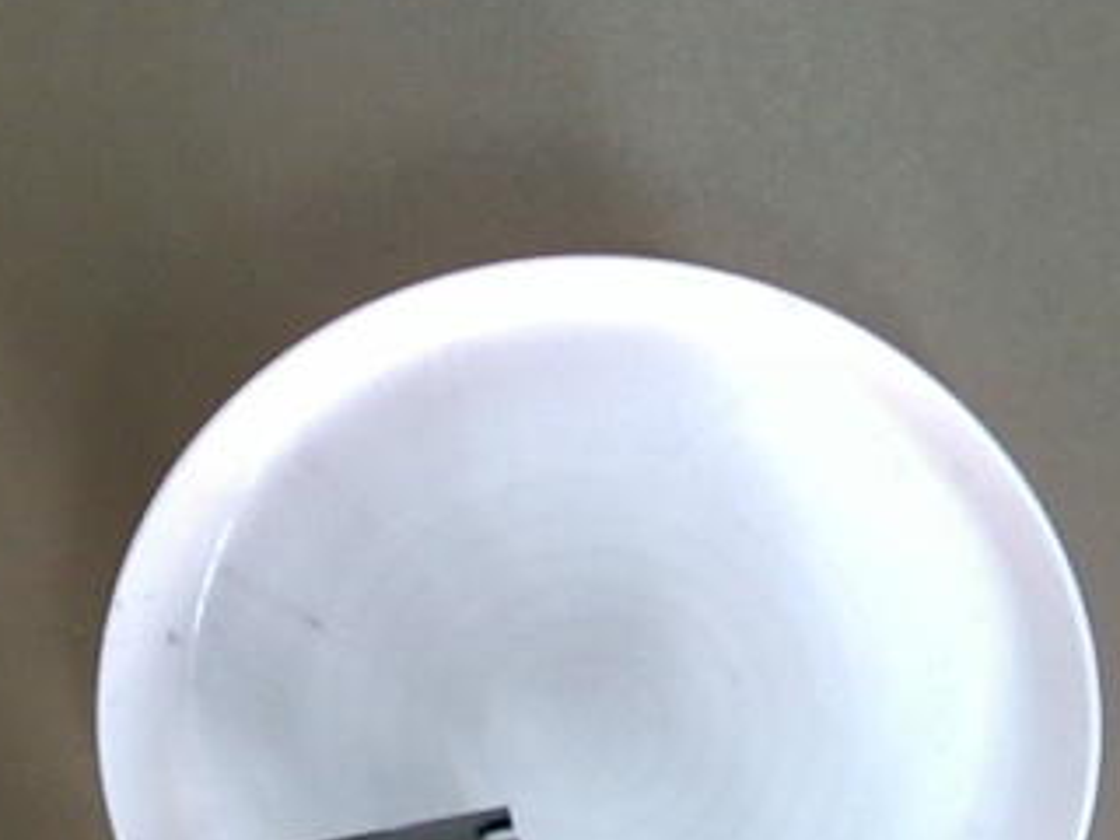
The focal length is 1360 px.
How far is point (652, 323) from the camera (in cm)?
23.3
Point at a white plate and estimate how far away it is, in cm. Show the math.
Location: (621, 551)
Edges: (140, 525), (1086, 831)
Apparent size = √((1086 - 140)² + (831 - 525)²) = 994 px
Real size ≈ 18.1 cm
Distance = focal length × real size / apparent size = 1360 × 18.1 / 994 = 24.8 cm
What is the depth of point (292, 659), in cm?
26.1
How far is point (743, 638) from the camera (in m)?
0.253
